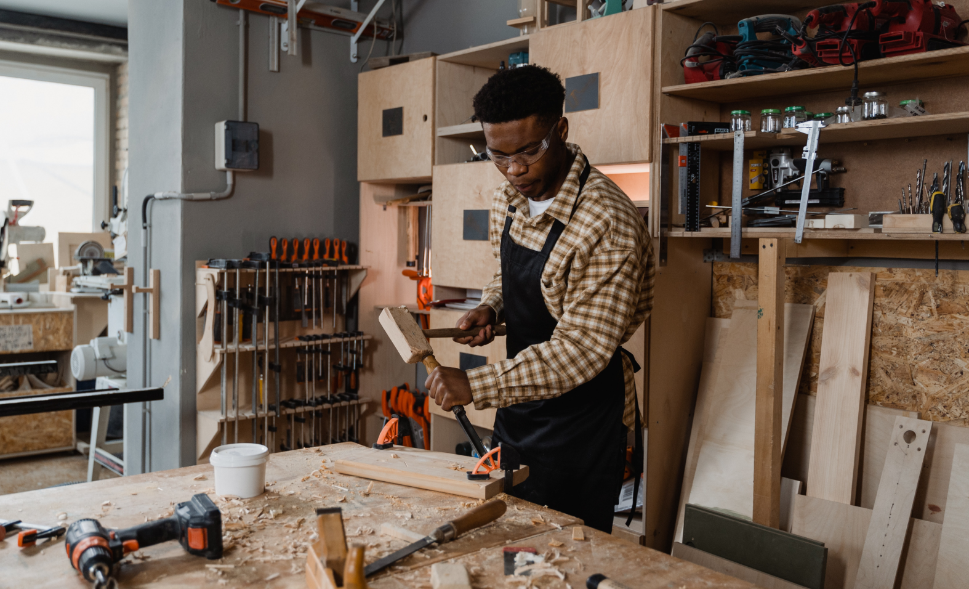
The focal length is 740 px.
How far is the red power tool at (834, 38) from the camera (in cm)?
216.2
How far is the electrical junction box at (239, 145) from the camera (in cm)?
347.7
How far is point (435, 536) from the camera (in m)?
1.30
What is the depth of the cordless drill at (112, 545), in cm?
122.3
